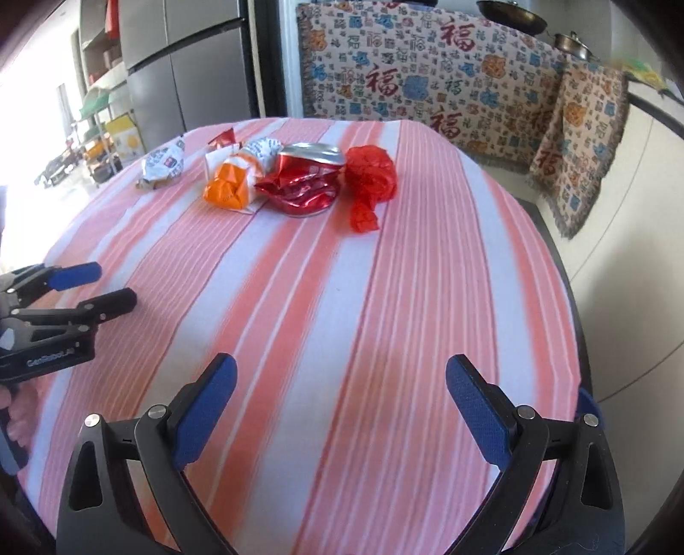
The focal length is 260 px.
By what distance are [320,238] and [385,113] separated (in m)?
0.865

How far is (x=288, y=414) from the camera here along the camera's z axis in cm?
11.4

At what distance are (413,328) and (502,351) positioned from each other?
56mm

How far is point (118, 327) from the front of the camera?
139 millimetres

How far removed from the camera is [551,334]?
12.9cm

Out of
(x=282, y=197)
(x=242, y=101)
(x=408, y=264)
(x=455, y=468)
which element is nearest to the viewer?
(x=455, y=468)

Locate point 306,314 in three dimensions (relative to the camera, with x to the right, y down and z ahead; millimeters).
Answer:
(-20, 19, 151)

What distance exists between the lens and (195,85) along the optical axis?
76.5 centimetres

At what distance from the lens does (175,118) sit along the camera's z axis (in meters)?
0.906

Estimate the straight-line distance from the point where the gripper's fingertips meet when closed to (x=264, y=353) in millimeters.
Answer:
43

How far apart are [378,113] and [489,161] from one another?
46.5 centimetres

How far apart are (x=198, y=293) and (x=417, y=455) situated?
16.3cm

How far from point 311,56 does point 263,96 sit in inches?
9.55

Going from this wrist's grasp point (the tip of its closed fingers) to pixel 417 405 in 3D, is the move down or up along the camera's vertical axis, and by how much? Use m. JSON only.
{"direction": "down", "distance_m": 0.024}

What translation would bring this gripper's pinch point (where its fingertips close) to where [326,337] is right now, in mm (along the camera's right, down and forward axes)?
(-8, -6, 13)

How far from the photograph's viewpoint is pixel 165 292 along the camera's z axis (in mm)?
160

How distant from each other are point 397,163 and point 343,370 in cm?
23.3

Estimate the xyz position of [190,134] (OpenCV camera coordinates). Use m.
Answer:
(-0.290, -0.286, 0.389)

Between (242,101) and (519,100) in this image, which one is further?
(242,101)

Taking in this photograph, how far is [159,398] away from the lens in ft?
0.367

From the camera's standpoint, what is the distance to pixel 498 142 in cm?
75.1

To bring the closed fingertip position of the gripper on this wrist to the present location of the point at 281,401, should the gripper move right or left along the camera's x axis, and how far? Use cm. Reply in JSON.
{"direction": "left", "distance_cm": 3.0}

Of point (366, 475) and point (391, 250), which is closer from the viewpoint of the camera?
point (366, 475)

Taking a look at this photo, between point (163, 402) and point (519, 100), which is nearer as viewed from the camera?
point (163, 402)

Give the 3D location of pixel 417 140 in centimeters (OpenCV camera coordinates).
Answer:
(10.2, -18.8, 30.2)

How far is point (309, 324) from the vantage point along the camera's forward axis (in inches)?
5.79

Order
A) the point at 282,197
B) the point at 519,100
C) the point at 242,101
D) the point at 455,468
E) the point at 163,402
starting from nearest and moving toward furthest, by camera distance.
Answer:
the point at 455,468 < the point at 163,402 < the point at 282,197 < the point at 519,100 < the point at 242,101
